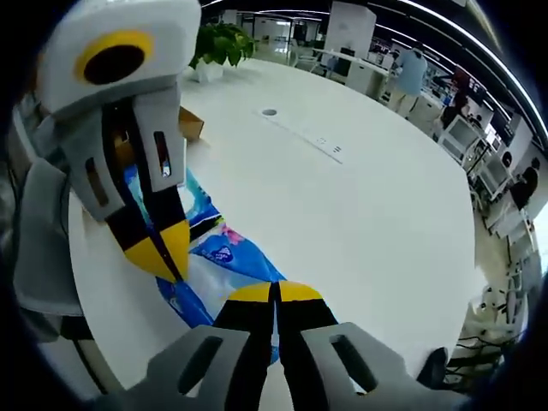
From the viewpoint of this photo, the spot at 228,50 is 49 cm away.
Measured from the camera, the spot at 424,249 is 24 cm away.
The camera's distance to the spot at 195,140 comes out to 36 cm.
Relative to the camera, the spot at 310,190 sits at a depth of 30 cm.
Looking through the camera, the spot at 332,285 is about 21 cm away.
Of the spot at 331,287 and the spot at 263,63, the one sitting further away is the spot at 263,63.
The distance from the spot at 424,249 to the spot at 310,190 is 25 cm.
